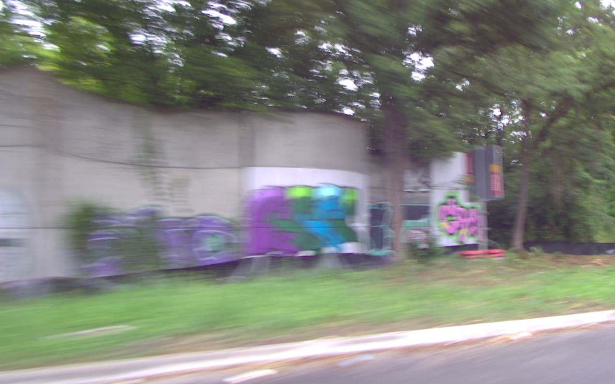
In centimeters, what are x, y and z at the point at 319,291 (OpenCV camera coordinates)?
(19, 146, 724)

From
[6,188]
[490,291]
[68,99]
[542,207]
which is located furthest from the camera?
[542,207]

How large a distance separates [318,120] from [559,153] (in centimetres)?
1152

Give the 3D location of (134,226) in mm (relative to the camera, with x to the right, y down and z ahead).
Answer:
(-4235, 830, 12123)

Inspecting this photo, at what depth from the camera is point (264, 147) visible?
1250 cm

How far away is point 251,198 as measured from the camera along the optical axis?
12518 millimetres

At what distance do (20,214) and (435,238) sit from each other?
487 inches

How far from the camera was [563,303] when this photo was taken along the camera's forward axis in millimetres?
7188

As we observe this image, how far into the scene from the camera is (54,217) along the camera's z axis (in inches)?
398

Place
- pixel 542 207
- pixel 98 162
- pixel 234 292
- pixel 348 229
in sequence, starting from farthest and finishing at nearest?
pixel 542 207
pixel 348 229
pixel 98 162
pixel 234 292

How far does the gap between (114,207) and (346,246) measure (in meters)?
5.93

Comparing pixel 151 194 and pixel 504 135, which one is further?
pixel 504 135

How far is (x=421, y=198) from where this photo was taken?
19.6 metres

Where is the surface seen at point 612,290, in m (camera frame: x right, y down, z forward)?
(5.85, 1.81, 8.79)

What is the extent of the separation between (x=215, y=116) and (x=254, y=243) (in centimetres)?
337

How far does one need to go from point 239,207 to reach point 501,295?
701cm

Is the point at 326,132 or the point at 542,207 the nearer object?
the point at 326,132

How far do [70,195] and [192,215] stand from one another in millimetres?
2938

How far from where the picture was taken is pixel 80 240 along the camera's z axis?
10.9 m

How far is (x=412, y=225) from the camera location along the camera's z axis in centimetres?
1956

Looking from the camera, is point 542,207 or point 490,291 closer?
point 490,291

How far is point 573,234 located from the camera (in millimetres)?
20514

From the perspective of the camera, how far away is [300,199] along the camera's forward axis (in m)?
12.5
